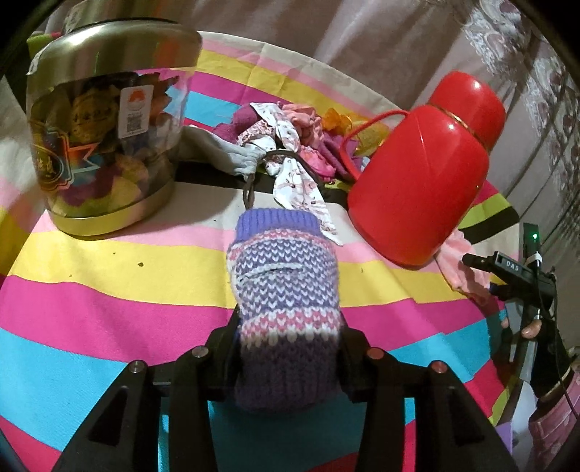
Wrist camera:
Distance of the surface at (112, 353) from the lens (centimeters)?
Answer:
roughly 8.2 centimeters
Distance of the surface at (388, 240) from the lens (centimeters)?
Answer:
roughly 21.7 centimeters
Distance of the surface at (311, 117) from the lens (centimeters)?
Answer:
roughly 30.8 centimeters
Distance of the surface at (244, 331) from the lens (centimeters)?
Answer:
roughly 9.4 centimeters
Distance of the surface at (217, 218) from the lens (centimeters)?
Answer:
roughly 17.8 centimeters
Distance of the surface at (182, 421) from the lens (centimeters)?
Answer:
roughly 4.3 centimeters
